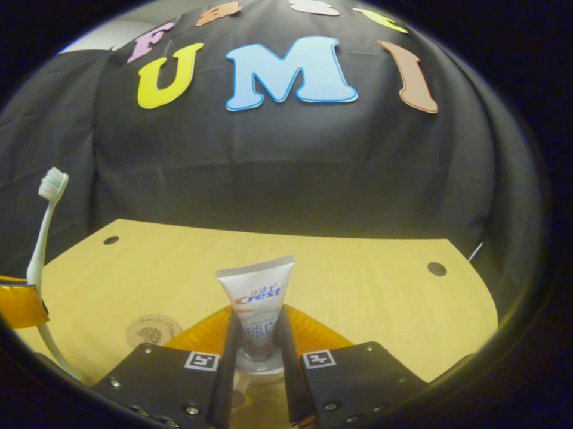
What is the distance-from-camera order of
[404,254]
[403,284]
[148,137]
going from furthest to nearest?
[148,137] > [404,254] > [403,284]

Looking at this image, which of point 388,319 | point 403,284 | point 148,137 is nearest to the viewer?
point 388,319

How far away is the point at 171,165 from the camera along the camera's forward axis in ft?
1.875

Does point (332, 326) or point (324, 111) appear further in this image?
point (324, 111)

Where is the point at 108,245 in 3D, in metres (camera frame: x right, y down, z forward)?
(-0.491, 0.098, 0.358)

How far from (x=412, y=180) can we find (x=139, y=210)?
3.361 ft

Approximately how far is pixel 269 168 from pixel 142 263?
42.9cm

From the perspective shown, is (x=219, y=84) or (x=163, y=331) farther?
(x=219, y=84)

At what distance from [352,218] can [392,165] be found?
0.693 ft

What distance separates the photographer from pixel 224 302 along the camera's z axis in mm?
265

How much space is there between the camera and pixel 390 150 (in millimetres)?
449

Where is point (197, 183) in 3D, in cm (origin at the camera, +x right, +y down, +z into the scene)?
(-28.9, -11.8, 58.1)

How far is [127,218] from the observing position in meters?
0.695

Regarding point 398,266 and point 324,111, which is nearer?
point 398,266

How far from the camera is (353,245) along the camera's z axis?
0.447 metres

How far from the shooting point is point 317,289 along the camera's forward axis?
30.8cm

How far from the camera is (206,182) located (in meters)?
0.576

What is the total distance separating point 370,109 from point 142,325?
720 millimetres

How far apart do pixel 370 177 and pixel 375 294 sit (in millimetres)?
346

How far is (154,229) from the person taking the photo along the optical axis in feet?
1.548

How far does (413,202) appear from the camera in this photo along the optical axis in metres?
0.487

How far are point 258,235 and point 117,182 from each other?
76.0 centimetres

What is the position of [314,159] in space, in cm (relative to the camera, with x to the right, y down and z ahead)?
(8.0, -16.8, 49.9)
